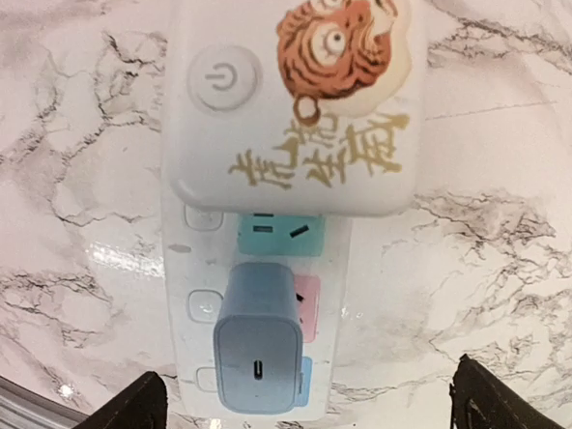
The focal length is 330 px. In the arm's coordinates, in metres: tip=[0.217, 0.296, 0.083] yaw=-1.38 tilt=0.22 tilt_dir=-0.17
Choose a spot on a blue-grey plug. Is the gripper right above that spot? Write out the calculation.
Blue-grey plug: at (258, 335)
Going straight down, the gripper lands at: (303, 378)
Gap right in the image: about -0.014 m
Gap up in the image: about 0.018 m
Image right, in the arm's axes = (cos(yaw), sin(yaw)) = (cos(-1.38), sin(-1.38)) = (0.190, -0.982)
Image up, in the arm's axes = (-sin(yaw), cos(yaw)) = (0.982, 0.190)
Move = gap right * image right + gap up * image up = -0.014 * (0.190, -0.982) + 0.018 * (0.982, 0.190) = (0.015, 0.017) m
Goal = tip + move = (0.217, 0.296) + (0.015, 0.017) = (0.232, 0.313) m
Distance to move = sqrt(0.015^2 + 0.017^2) = 0.023 m
Lined up (within 0.02 m)? 0.023 >= 0.02, so no
